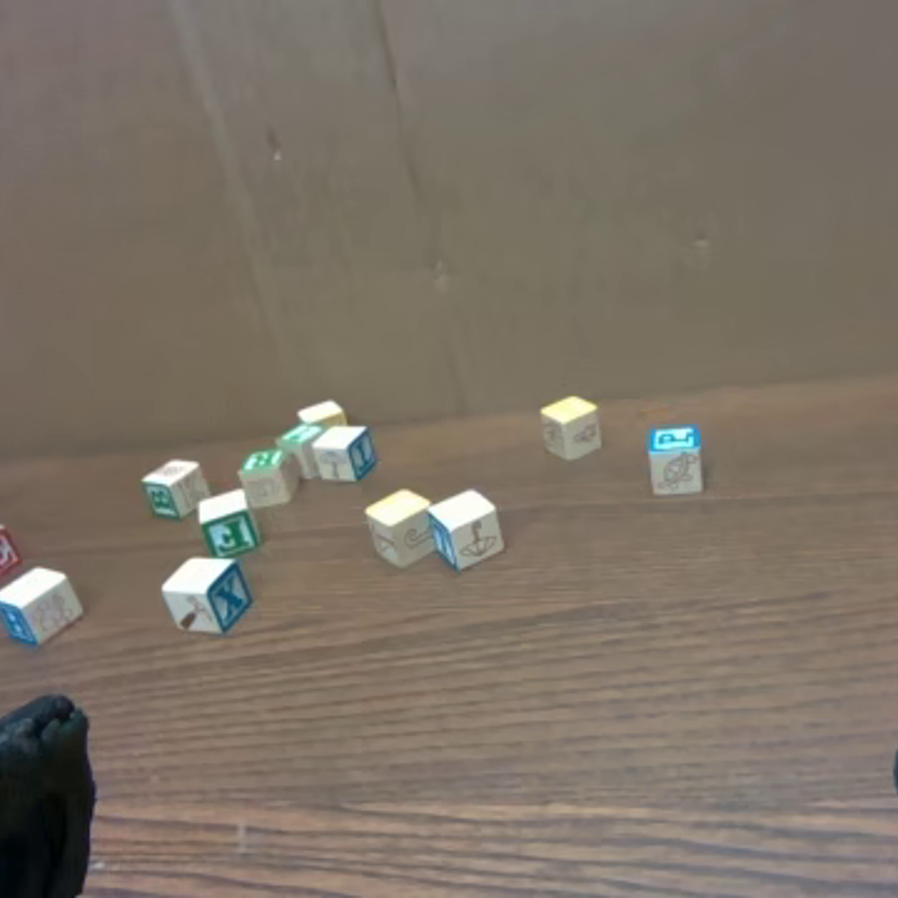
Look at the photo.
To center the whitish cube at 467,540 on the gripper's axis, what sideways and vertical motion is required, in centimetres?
You'd move 2.8 cm to the left and 16.5 cm down.
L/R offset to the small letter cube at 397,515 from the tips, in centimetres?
Close to 6.9 cm to the left.
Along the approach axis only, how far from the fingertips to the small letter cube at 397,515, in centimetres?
About 33.5 cm along the axis.
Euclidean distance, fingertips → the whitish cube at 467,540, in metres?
Around 0.359 m, I'd say.
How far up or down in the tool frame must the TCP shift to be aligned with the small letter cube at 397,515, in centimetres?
The gripper should go 15.9 cm down.
